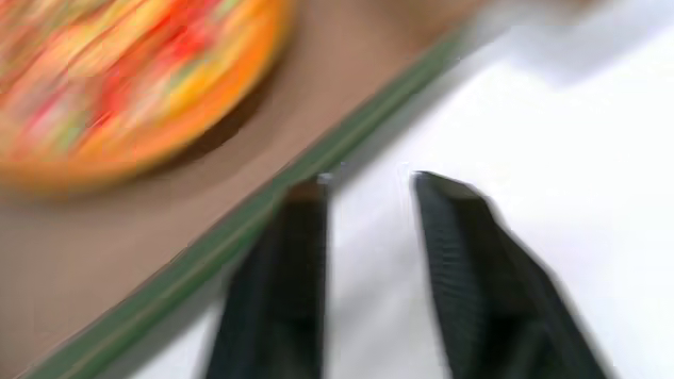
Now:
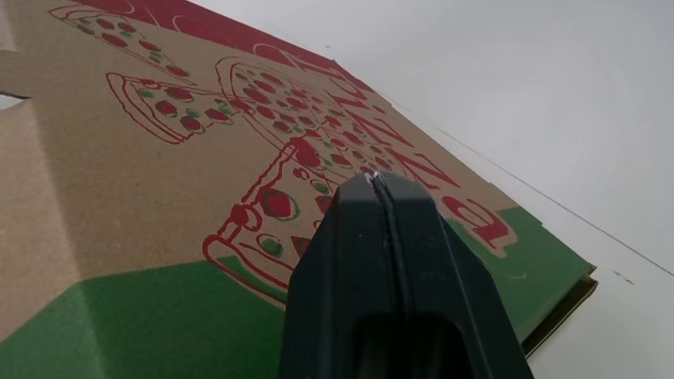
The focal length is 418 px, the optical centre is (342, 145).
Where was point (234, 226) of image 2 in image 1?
moved
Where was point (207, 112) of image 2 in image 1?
out of view
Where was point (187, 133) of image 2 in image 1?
out of view
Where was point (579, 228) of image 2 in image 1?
out of view
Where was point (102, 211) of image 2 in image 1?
out of view
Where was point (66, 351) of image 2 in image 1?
out of view
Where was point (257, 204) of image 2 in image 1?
moved
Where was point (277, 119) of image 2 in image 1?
out of view
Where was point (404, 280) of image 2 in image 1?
on the gripper
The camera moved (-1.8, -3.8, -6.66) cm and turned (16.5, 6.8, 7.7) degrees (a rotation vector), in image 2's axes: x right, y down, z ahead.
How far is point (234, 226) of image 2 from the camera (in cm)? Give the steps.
Match in image 1: it moved, so can't triangulate
Depth: about 9.2 cm
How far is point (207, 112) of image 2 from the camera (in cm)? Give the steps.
Match in image 1: out of view, so can't triangulate
Depth: about 12.8 cm
